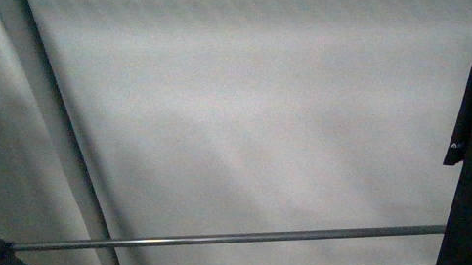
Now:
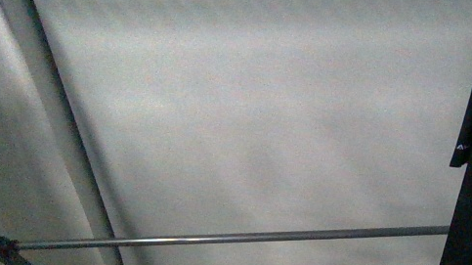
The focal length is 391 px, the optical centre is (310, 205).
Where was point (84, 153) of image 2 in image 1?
[80, 153]
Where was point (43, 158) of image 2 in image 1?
[38, 159]
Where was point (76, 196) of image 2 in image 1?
[72, 196]
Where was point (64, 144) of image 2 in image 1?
[60, 144]
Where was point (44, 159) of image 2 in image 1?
[39, 160]
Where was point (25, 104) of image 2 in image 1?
[20, 104]
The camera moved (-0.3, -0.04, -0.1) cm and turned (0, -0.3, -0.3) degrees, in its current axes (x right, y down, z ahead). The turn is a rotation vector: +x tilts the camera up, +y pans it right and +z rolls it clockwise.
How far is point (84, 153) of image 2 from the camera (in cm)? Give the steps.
Same point in image 1: (80, 153)
Lens distortion: small
Corrected for the turn = (80, 153) rotated by (0, 0.3, 0.3) degrees = (83, 152)
Shift in x = 83 - 84 = -1 px, too small to triangulate
Estimated depth ≈ 135.9 cm
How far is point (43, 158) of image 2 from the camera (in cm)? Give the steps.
Same point in image 1: (38, 159)
Lens distortion: small
Corrected for the turn = (38, 159) rotated by (0, 0.3, 0.3) degrees = (41, 158)
Shift in x = 41 - 43 = -2 px, too small to triangulate
Estimated depth ≈ 128.4 cm
